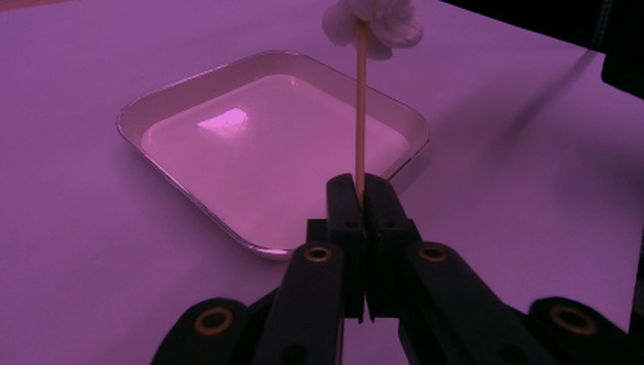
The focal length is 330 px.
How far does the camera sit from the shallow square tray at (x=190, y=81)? 22.0 cm
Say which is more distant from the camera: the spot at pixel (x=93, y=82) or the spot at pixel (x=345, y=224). the spot at pixel (x=93, y=82)
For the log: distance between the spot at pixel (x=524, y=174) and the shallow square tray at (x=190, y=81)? 23.3 cm
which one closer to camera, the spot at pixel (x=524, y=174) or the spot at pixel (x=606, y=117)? the spot at pixel (x=524, y=174)
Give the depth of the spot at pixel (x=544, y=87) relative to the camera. 31.4 cm
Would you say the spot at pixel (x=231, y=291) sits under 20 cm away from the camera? yes
